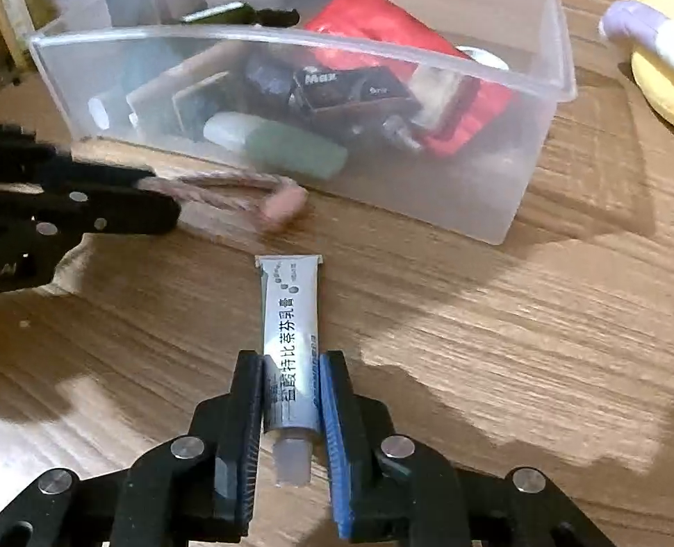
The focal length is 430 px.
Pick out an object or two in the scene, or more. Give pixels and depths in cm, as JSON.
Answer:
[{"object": "wood-grain tabletop", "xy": [536, 354], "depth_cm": 13.4}, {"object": "small white ointment tube", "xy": [291, 337], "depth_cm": 12.4}]

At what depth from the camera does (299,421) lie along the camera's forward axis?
0.106 m

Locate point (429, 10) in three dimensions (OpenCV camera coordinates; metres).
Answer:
(0.063, -0.164, 0.229)

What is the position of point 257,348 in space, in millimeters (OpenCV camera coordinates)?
(-26, 25, 139)

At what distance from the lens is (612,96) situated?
0.235 meters

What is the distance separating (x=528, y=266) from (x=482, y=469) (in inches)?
3.15

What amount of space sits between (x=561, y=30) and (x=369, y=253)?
117 millimetres

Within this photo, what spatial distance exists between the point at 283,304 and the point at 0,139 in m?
0.141

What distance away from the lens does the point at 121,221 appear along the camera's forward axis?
0.487 ft

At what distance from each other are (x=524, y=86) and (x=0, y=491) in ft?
0.702

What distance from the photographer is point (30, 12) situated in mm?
267

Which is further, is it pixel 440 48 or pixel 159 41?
pixel 440 48

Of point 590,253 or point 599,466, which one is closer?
point 599,466

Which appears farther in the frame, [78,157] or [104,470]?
[78,157]

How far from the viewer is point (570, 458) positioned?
111mm

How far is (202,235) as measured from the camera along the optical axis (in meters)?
0.171

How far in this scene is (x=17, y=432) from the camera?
117 millimetres

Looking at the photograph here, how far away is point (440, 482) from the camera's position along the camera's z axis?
0.070 metres
